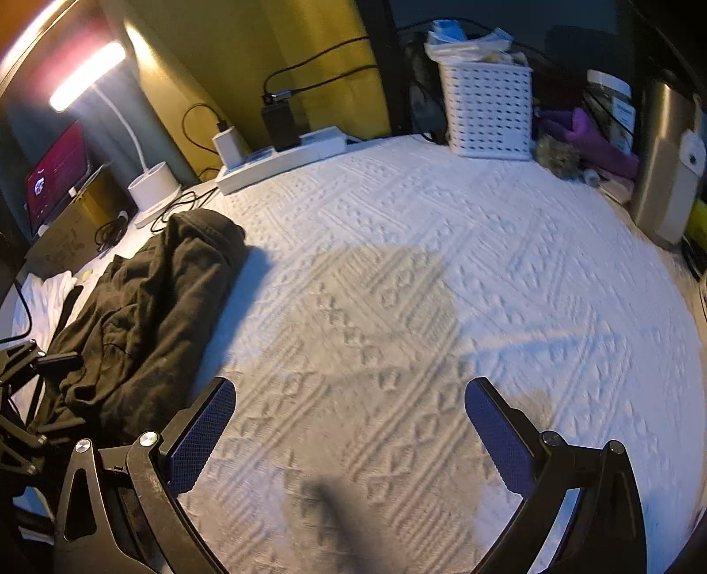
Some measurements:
1. What's the depth to the spot at pixel column 350, row 177 (cm)?
27.3
2. Is the spot at pixel column 416, row 320 at a shallower depth than the spot at pixel column 309, row 147? (Y/N)
Y
3. Give me the range from the camera to the spot at pixel column 332, row 532. I need it in cm.
9.0
4. please estimate depth for the spot at pixel column 562, row 202
I need it in cm.
17.9
5. depth of the spot at pixel column 518, row 250
I need it in cm.
16.1
6. Depth estimate for the spot at pixel column 156, row 257, please. I need it in cm.
18.1
